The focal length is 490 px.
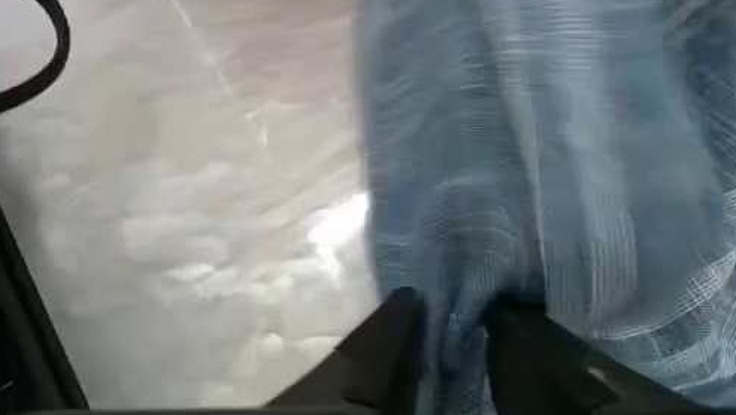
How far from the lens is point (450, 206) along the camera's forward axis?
0.106m

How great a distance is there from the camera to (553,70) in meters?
0.116

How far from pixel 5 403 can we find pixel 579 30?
0.207 m

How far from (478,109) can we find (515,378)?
6.3 centimetres

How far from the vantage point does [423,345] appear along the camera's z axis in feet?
0.329

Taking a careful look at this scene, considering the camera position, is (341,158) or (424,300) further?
(341,158)

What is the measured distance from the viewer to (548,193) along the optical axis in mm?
103

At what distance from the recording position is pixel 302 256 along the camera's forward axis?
18.7 centimetres

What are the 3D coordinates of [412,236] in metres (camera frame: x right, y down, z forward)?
(0.010, 0.007, 0.109)

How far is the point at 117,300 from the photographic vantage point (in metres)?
0.188

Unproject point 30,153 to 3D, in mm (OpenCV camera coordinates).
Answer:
(-135, -22, 204)

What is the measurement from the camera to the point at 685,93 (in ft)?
0.439

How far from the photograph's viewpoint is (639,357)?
11.4 centimetres

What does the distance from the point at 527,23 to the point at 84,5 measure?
0.193 metres

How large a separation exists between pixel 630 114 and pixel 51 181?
21.0 cm

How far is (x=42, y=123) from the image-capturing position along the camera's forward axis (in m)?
0.207

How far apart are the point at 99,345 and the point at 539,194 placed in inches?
6.63

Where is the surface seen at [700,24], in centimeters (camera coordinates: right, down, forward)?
(10.2, -5.6, 14.3)

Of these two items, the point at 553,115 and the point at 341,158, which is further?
the point at 341,158

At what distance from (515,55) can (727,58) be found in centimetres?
7.9

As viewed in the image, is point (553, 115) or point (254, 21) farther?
point (254, 21)
